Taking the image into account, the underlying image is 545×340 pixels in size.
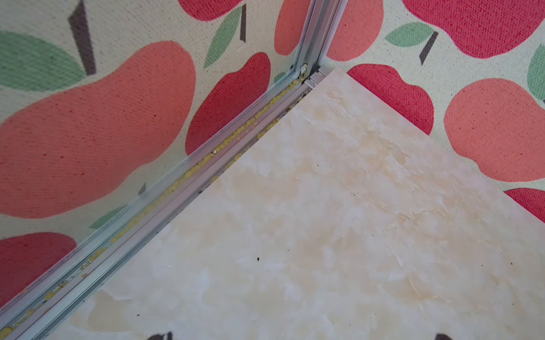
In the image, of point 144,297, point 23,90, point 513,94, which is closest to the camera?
point 23,90

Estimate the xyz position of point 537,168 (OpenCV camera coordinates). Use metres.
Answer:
(0.415, -0.002, 0.384)

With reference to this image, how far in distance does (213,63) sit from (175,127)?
79mm

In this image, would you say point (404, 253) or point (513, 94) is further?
point (513, 94)

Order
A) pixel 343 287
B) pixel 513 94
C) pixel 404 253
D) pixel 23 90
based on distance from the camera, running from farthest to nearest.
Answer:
pixel 513 94 → pixel 404 253 → pixel 343 287 → pixel 23 90

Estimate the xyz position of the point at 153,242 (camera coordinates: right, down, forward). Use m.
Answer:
(-0.115, 0.068, 0.275)

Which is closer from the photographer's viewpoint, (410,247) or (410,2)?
(410,247)

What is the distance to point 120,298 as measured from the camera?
246mm

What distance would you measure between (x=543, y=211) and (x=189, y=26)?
579 mm

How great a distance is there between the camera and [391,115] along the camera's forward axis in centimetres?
45.7

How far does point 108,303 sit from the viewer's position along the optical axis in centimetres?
24.2

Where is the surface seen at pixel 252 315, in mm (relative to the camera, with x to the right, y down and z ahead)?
(-19, 132, 256)

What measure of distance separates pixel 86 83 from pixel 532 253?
572mm

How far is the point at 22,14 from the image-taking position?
0.532 feet

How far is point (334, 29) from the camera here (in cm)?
47.2

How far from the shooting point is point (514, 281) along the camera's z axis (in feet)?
1.095

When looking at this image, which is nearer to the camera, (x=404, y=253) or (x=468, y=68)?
(x=404, y=253)

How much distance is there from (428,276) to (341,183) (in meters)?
0.155

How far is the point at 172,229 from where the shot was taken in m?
0.286

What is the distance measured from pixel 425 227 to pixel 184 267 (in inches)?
12.10

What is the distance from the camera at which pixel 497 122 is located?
389 mm

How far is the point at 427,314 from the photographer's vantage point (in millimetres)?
287

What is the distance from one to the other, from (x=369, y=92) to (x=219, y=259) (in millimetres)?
369
